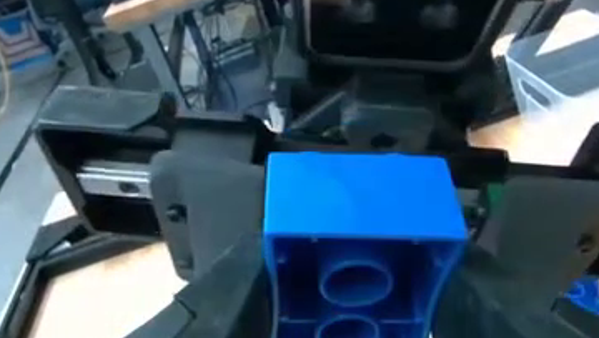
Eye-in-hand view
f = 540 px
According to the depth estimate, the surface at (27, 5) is 145 in from the camera.
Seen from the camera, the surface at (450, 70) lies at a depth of 5 in.
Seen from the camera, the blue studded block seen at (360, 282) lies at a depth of 4 in.
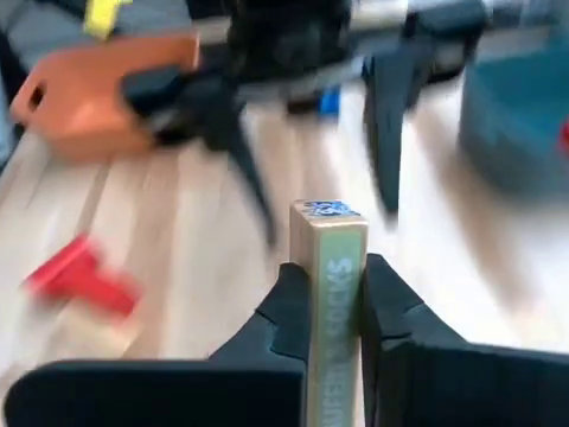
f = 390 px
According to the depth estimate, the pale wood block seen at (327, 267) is 4 in from the camera.
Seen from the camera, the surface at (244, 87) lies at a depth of 8 in.
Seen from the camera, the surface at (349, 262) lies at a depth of 4 in.
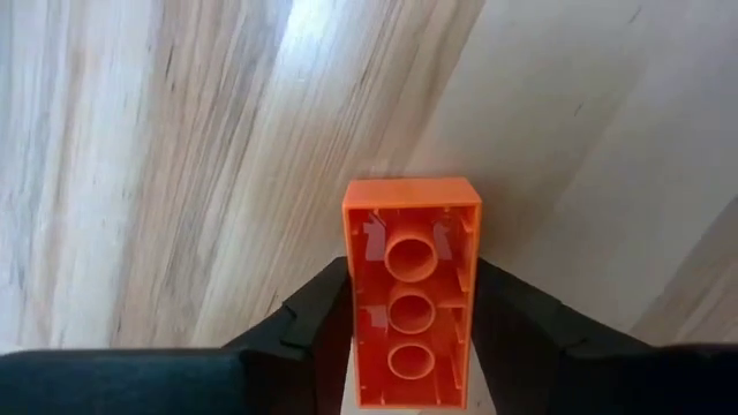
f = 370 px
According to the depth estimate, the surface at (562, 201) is 4 in from the camera.
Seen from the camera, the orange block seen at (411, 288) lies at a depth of 4 in.
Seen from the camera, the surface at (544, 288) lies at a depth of 5 in.
